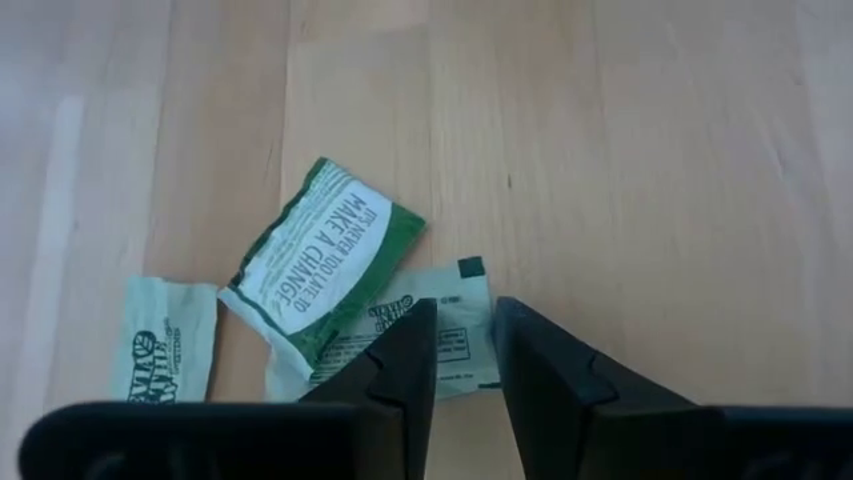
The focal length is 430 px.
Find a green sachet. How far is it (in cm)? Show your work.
Location: (317, 266)
Opposite edges: (264, 336), (375, 191)
Size in the image = sqrt((375 - 264)**2 + (336 - 191)**2) = 183 px
Physical size ~ 4.7 cm
Distance = focal length * physical size / size in the image = 430 * 4.7 / 183 = 11.0 cm
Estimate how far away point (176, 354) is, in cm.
11.6
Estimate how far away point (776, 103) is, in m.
0.089
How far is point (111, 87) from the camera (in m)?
0.136
